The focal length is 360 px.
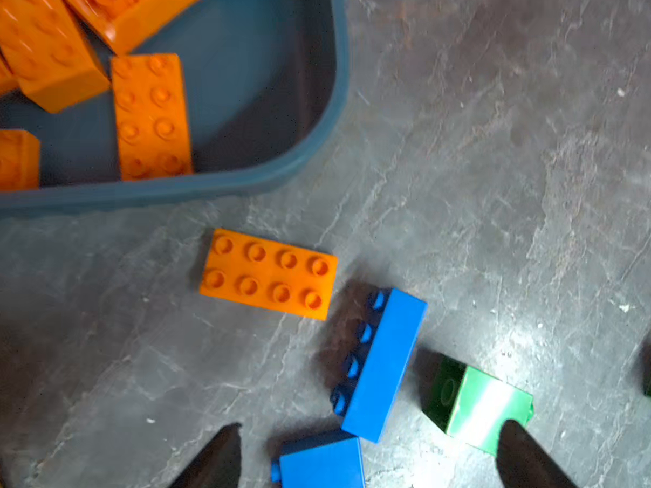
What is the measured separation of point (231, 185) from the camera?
5.39 inches

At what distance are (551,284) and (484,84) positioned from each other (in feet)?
0.415

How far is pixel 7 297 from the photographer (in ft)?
0.629

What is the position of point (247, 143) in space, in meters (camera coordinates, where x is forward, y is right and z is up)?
(0.205, -0.041, 0.051)

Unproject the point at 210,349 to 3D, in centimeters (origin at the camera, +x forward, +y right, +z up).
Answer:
(19.5, -5.7, -5.0)

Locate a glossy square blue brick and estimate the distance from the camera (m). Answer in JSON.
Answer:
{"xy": [323, 479], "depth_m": 0.177}

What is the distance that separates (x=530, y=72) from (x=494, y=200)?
8.9cm

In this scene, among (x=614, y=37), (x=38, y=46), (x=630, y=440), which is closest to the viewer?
(x=38, y=46)

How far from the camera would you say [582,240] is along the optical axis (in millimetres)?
215

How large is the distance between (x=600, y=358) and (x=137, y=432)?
10.23 inches

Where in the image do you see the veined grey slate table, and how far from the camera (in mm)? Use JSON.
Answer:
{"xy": [585, 166], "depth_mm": 221}

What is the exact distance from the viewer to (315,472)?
0.581 ft

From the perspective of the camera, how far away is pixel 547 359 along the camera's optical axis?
0.674 ft

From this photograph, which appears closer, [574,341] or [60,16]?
[60,16]

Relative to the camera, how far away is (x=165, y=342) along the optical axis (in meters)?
0.194

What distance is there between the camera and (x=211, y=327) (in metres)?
0.196

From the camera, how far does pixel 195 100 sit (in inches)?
8.09

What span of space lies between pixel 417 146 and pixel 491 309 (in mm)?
101
